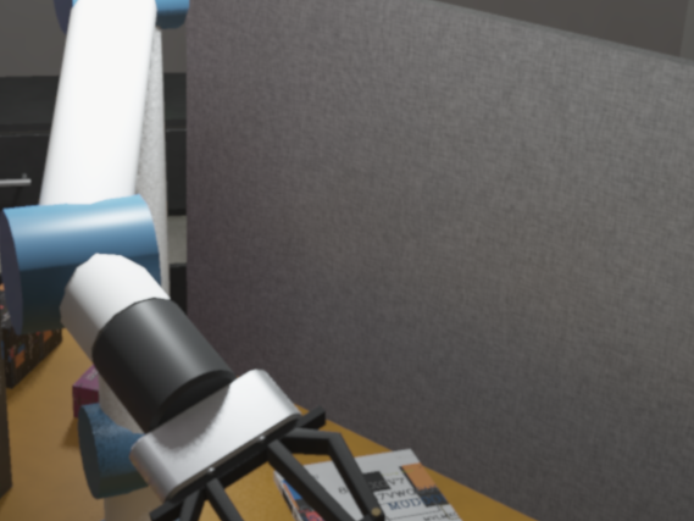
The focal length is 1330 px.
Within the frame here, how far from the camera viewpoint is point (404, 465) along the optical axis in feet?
4.408

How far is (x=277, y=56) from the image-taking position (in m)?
1.597

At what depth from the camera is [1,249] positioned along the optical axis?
84.4 centimetres

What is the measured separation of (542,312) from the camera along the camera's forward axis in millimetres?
1458

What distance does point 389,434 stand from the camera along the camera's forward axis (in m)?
1.665

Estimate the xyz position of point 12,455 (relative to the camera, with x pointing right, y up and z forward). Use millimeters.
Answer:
(-340, -198, 1344)

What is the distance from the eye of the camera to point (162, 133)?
102.5cm

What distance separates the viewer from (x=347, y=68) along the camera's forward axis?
1.533 meters

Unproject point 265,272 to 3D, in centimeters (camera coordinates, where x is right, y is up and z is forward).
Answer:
(-10.6, -1.6, 172.3)

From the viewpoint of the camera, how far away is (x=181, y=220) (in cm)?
248.1

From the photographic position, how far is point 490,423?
155.2cm

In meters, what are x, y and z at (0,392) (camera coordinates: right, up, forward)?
(-0.324, -0.123, 1.239)

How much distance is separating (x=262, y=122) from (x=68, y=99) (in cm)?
76.8

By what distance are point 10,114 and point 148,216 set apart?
1575mm
